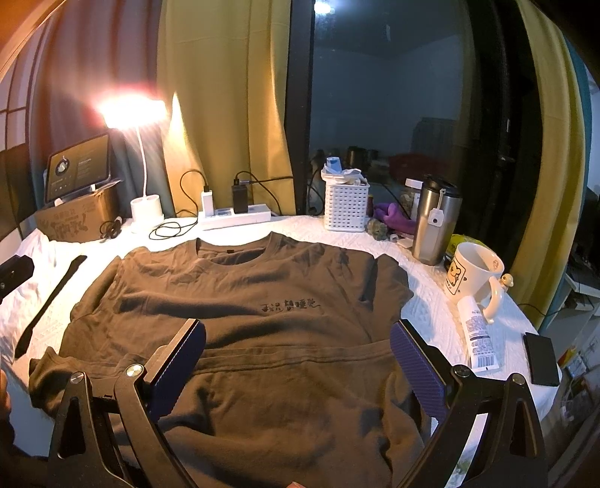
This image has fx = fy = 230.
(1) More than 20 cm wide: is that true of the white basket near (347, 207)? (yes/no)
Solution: No
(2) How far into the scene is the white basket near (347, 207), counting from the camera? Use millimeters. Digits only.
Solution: 508
